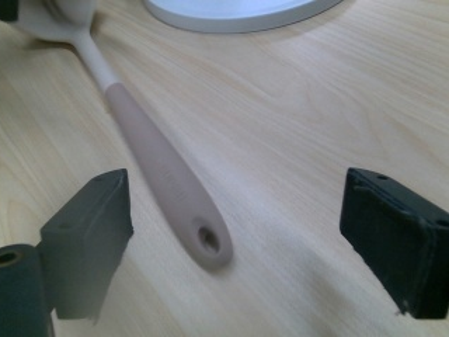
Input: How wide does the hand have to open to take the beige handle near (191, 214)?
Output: approximately 2.3 cm
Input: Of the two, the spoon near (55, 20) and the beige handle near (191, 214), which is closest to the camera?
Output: the beige handle
